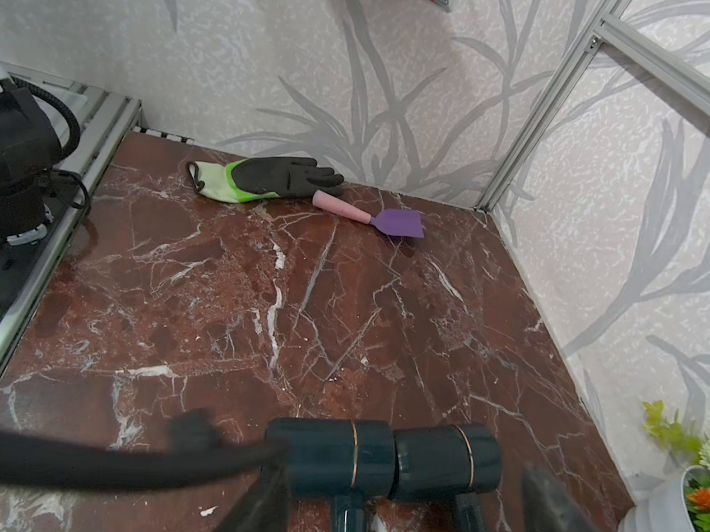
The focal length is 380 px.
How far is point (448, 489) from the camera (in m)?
0.37
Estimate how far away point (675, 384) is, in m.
0.52
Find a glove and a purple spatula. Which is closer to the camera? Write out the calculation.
Glove: pixel (254, 178), depth ≈ 60.3 cm
Purple spatula: pixel (400, 223), depth ≈ 68.2 cm
Depths: 60.3 < 68.2
Answer: glove
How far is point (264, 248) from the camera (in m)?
0.54
